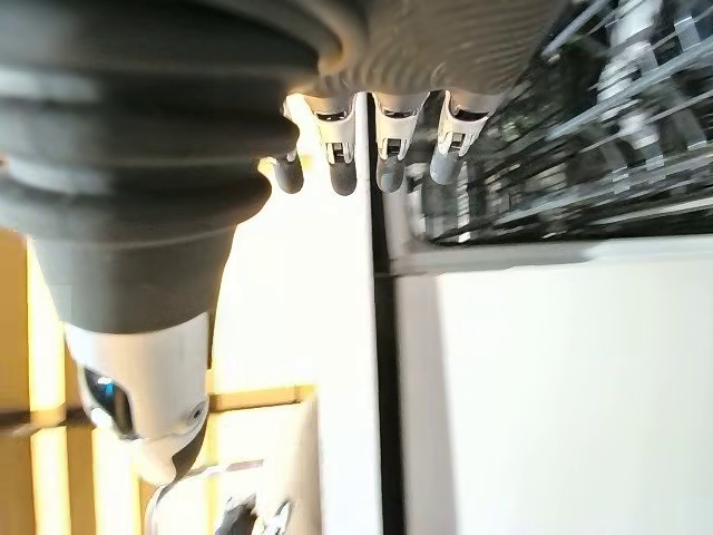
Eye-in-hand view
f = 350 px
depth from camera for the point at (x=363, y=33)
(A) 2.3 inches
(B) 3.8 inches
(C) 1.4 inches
A
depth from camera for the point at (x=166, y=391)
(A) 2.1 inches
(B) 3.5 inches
B
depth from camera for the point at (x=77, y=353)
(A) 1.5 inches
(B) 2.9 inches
B
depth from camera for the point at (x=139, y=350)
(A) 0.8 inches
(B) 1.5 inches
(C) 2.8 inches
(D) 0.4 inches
C
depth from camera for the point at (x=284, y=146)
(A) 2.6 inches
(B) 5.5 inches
A
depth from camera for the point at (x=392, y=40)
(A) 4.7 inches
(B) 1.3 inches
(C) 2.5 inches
C
